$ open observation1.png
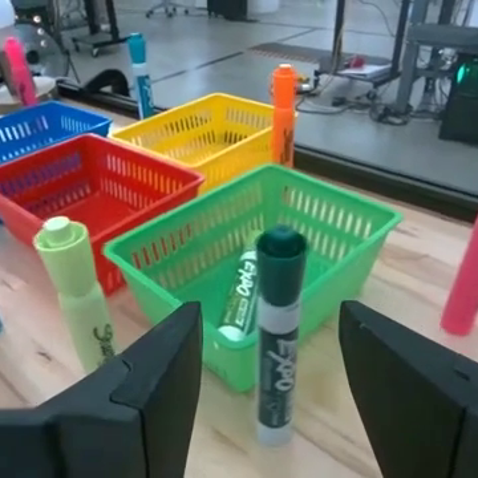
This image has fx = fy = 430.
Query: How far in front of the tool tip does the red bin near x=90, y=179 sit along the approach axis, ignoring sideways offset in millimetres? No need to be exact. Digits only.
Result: 304
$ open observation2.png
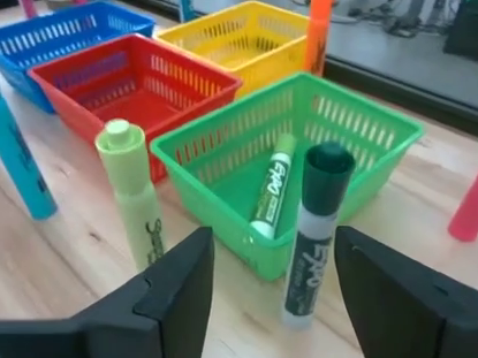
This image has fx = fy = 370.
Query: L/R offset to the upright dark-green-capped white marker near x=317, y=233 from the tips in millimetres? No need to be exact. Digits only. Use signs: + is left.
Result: -21
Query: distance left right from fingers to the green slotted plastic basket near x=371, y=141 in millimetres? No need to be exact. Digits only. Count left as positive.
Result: -89
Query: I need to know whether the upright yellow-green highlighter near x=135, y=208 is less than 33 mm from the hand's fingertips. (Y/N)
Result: N
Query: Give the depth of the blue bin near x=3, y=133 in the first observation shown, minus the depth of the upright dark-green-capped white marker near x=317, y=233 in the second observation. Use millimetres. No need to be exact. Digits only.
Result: 295
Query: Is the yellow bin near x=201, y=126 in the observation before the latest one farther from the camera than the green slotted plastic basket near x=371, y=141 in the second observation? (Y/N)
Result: Y
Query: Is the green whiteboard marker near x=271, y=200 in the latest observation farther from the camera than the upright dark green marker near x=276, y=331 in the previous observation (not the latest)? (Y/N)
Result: Y
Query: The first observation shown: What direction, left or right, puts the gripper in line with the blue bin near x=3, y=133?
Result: left
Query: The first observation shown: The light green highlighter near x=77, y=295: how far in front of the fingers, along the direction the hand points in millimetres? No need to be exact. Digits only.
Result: 49
